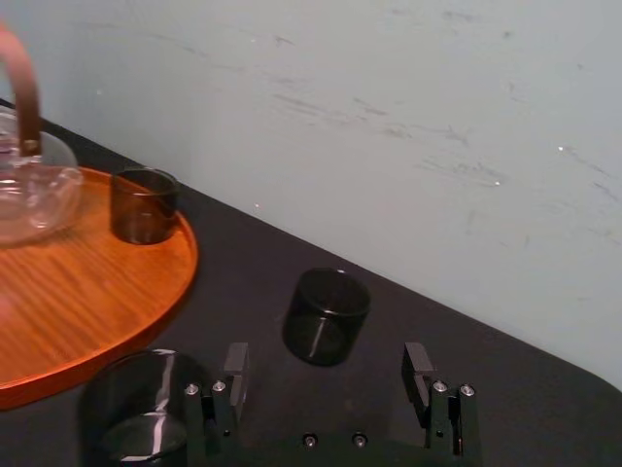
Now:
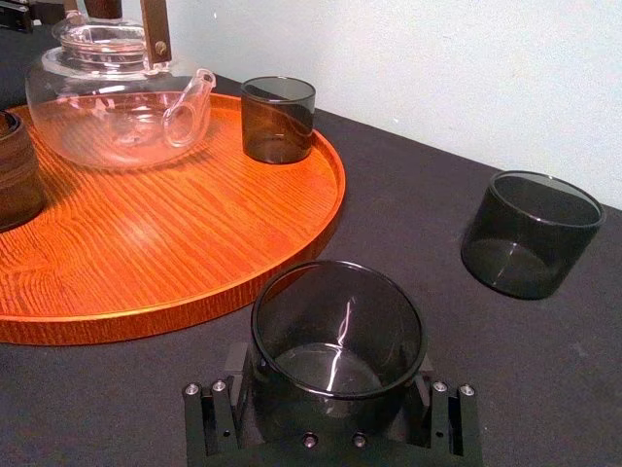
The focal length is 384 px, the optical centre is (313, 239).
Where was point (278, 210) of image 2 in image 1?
[133, 289]
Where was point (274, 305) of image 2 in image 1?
[103, 383]
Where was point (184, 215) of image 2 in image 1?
[39, 293]
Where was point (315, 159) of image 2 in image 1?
[176, 240]
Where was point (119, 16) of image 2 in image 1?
out of view
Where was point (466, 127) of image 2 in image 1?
[310, 218]
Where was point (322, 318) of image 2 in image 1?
[147, 390]
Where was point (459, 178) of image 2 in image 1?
[298, 261]
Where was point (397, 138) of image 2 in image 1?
[255, 221]
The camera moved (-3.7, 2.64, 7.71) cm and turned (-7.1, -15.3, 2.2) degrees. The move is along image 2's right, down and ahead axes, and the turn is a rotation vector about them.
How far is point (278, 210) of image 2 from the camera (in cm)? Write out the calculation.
Same point in image 1: (133, 289)
Lens distortion: small
With the camera's turn undone = (133, 289) rotated by (7.1, 15.3, -2.2) degrees = (249, 243)
Parallax in y = 243 - 210 = 33 px
Pixels from centre = 243 - 239 = 4 px
Depth = (focal length × move down - pixels from centre × move ahead) / parallax = (384 × 2.64 - 4 × 7.71) / 33 = (1013.76 - 30.84) / 33 = 982.92 / 33 = 29.8 cm
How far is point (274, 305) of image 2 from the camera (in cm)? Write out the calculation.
Same point in image 1: (103, 383)
Lens distortion: small
With the camera's turn undone = (103, 383) rotated by (7.1, 15.3, -2.2) degrees = (231, 325)
Parallax in x = 231 - 274 = -43 px
Pixels from centre = 231 - 313 = -82 px
Depth = (focal length × move right - pixels from centre × move ahead) / parallax = (384 × (-3.7) - (-82) × 7.71) / (-43) = (-1420.8 - (-632.22)) / (-43) = -788.58 / (-43) = 18.3 cm
